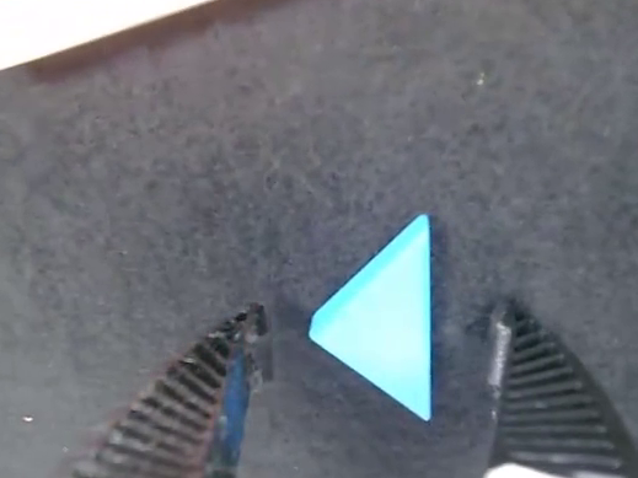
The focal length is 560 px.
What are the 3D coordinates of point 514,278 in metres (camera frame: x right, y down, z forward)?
(0.038, 0.008, 0.108)

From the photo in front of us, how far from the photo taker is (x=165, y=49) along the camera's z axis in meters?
0.100

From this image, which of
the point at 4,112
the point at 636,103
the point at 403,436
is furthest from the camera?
the point at 403,436

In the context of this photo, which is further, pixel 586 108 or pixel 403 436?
pixel 403 436

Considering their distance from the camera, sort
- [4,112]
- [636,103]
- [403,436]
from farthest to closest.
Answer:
[403,436], [4,112], [636,103]

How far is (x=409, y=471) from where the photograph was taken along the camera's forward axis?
138mm

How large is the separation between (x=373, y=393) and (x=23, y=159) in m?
0.092

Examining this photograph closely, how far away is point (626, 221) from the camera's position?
0.100 metres

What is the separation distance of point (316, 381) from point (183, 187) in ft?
0.177

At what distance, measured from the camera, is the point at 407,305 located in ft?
0.374

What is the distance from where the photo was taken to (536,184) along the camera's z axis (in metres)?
0.099

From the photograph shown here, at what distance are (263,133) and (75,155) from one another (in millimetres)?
41

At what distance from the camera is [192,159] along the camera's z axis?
0.360 ft

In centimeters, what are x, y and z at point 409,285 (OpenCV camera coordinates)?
(1.8, 0.9, 11.2)

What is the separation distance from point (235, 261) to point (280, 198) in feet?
0.062

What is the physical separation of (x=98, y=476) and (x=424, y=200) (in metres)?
0.071

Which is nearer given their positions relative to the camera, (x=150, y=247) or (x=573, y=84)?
(x=573, y=84)

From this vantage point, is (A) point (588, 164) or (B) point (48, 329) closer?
(A) point (588, 164)

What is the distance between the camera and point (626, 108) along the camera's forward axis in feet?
0.299

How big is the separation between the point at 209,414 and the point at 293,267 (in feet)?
0.119

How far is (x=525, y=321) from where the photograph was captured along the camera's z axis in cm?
11.0

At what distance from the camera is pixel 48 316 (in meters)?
0.137

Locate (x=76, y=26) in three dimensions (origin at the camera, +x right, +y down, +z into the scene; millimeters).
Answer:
(-43, -38, 101)
